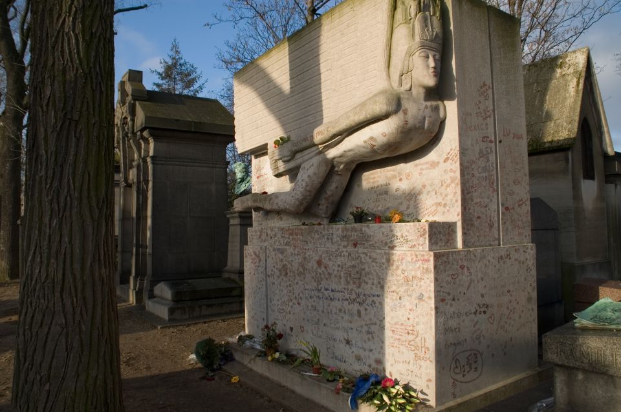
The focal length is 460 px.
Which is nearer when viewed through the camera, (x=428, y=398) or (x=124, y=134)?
(x=428, y=398)

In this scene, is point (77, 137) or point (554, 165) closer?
point (77, 137)

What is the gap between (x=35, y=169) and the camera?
2844mm

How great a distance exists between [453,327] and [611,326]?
1.06m

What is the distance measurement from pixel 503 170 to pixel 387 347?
1881mm

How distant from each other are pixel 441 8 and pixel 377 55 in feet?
2.33

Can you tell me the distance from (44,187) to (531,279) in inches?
160

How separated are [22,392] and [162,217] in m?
6.65

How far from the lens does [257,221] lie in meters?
5.95

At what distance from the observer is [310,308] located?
4645 millimetres

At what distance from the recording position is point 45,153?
9.30ft

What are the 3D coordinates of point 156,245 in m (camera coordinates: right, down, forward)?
(-3.09, 0.80, 9.17)

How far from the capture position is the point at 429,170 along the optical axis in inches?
156

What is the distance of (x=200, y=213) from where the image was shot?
31.9 feet

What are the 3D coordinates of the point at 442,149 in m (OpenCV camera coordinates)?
(1.12, -0.48, 3.87)

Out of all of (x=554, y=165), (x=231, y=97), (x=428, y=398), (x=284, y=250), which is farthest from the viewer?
(x=231, y=97)

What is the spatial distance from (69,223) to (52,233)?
120 millimetres

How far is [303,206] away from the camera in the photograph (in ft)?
16.2

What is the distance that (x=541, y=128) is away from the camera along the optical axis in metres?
6.66

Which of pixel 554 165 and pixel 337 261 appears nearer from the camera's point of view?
pixel 337 261

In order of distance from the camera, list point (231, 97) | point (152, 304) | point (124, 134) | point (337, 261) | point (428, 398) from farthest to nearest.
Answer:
point (231, 97) → point (124, 134) → point (152, 304) → point (337, 261) → point (428, 398)

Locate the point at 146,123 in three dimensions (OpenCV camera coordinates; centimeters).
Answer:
(-327, -165, 909)

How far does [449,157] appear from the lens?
3.79 metres
